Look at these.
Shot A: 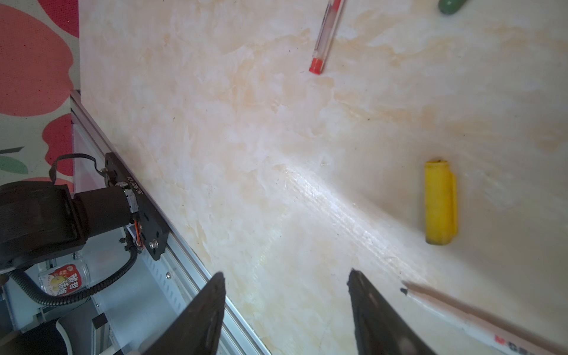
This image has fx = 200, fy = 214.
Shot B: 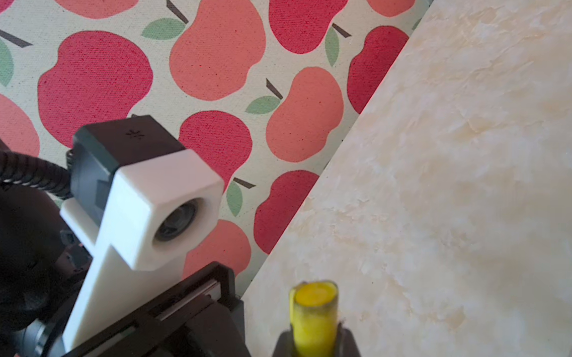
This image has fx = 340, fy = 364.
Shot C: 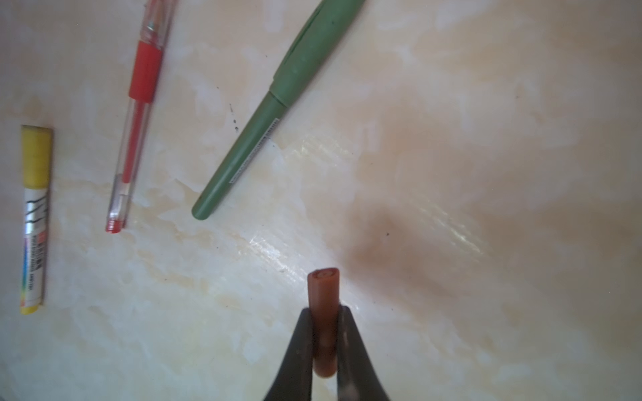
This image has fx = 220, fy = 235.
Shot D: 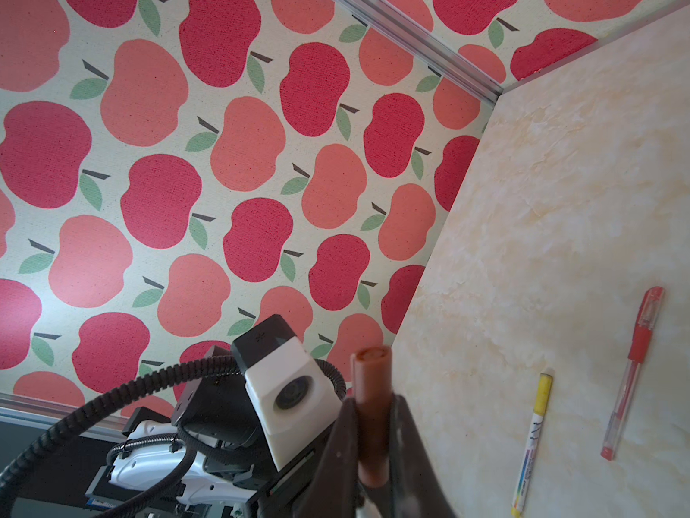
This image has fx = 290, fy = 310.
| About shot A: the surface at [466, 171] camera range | 11 centimeters |
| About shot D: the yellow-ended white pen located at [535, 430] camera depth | 31 centimeters |
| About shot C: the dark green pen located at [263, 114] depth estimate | 11 centimeters |
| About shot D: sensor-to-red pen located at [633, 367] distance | 24 centimeters |
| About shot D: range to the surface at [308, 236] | 70 centimeters |
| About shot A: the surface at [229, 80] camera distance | 18 centimeters |
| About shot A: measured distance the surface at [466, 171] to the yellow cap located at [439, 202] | 2 centimeters |
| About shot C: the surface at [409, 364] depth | 12 centimeters |
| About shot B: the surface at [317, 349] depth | 8 centimeters |
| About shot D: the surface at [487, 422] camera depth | 37 centimeters |
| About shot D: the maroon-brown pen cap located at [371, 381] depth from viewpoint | 8 centimeters |
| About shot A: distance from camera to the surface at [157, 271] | 32 centimeters |
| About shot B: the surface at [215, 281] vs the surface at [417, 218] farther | the surface at [417, 218] |
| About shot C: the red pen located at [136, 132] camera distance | 14 centimeters |
